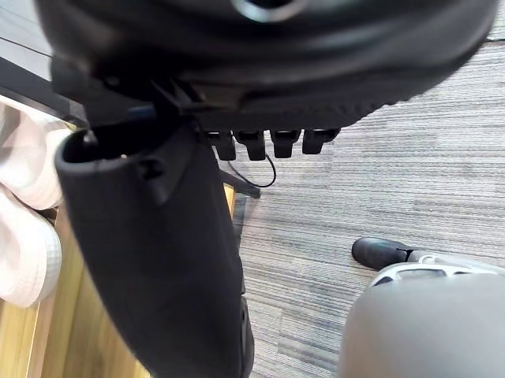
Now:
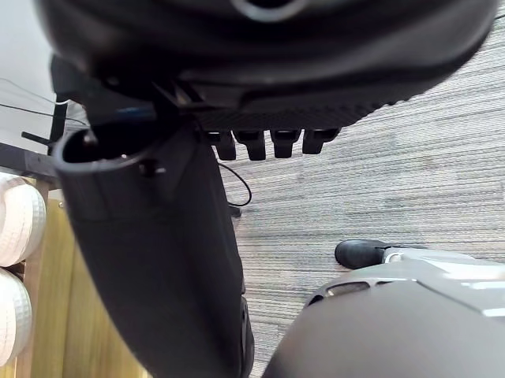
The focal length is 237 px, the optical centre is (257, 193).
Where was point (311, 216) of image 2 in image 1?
[333, 207]
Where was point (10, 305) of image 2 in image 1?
[42, 248]
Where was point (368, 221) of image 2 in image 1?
[392, 221]
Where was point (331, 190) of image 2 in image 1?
[358, 184]
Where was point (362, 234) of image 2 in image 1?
[384, 233]
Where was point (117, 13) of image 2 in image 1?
on the gripper
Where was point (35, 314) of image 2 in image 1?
[65, 262]
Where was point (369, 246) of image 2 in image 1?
[390, 246]
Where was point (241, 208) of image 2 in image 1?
[261, 189]
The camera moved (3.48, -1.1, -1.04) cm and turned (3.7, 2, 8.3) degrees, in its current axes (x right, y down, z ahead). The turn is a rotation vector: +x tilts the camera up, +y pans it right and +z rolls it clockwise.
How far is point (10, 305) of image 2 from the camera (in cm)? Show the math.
In image 1: (42, 248)
Lens distortion: too large to triangulate
Depth ≈ 20.7 cm
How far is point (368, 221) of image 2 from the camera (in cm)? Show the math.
In image 1: (392, 221)
Lens distortion: small
Corrected for the turn = (392, 221) rotated by (-3.7, -2, -8.3) degrees = (386, 217)
Parallax in x = 386 - 368 = 18 px
Pixels from centre = 386 - 257 = 129 px
Depth = (focal length · move right - pixels from centre · move ahead) / parallax = (237 · 3.48 - 129 · (-1.04)) / 18 = (824.76 - (-134.16)) / 18 = 958.92 / 18 = 53.3 cm
